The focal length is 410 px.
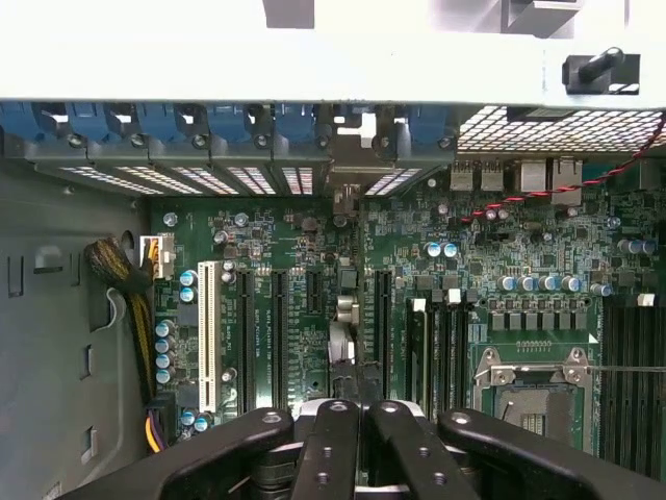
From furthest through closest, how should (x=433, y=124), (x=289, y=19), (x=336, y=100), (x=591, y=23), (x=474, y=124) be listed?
(x=591, y=23)
(x=289, y=19)
(x=474, y=124)
(x=433, y=124)
(x=336, y=100)

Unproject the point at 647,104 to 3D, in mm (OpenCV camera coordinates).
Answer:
(78, -37, 100)

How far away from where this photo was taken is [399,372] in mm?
248

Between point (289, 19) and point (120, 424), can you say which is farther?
point (289, 19)

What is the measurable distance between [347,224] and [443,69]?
0.153 metres

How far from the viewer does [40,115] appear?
121mm

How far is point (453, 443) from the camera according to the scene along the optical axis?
0.098 m

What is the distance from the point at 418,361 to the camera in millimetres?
238

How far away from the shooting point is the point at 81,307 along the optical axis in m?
0.181

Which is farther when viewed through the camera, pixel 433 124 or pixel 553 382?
pixel 553 382

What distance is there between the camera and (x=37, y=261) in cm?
15.2

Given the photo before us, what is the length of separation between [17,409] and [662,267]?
342 mm

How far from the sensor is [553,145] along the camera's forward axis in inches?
7.93

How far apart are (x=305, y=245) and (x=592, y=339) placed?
0.189 metres

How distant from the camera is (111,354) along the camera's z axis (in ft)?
0.679

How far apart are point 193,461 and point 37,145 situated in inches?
4.47

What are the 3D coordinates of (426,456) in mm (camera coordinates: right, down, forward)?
(19, 42, 84)

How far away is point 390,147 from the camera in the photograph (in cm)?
13.9

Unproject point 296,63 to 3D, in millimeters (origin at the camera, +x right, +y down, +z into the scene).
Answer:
(-8, -44, 94)

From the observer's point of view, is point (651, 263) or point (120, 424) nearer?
point (120, 424)

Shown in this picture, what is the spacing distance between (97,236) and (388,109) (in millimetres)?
147

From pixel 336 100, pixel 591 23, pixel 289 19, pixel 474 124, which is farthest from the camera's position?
pixel 591 23

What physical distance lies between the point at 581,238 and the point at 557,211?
0.023 metres
